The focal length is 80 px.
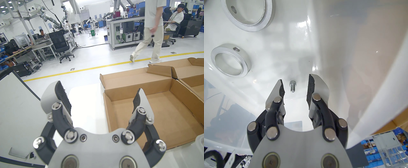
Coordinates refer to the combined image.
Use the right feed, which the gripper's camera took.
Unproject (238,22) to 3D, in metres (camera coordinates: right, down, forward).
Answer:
(-0.069, -0.063, 0.077)

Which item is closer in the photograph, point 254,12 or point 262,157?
point 262,157

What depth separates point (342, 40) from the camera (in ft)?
0.319

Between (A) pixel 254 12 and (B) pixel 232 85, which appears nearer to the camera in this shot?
(A) pixel 254 12

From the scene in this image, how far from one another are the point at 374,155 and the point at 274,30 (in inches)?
290.53

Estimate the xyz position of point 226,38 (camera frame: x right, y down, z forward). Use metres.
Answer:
(-0.100, -0.057, 0.094)

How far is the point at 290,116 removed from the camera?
0.824ft

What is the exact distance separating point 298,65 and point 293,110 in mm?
151

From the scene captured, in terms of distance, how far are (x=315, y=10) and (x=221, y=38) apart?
124 millimetres

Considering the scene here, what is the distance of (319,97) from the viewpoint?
8.4cm

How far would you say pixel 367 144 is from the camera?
14.464 feet

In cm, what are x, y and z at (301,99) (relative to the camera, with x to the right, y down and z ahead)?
(-0.4, 4.6, 18.8)

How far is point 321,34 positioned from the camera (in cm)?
9.3

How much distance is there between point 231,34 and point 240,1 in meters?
0.040

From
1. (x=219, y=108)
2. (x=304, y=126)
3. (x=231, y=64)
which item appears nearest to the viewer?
(x=231, y=64)

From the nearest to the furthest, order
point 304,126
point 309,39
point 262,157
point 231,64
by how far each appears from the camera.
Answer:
point 262,157, point 309,39, point 231,64, point 304,126

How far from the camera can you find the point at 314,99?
83 millimetres

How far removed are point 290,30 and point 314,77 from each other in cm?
6.7

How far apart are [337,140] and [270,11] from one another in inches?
5.02

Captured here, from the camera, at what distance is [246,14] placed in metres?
0.079

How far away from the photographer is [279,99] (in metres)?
0.086

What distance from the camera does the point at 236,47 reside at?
103 mm

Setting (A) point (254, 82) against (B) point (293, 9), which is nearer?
(B) point (293, 9)
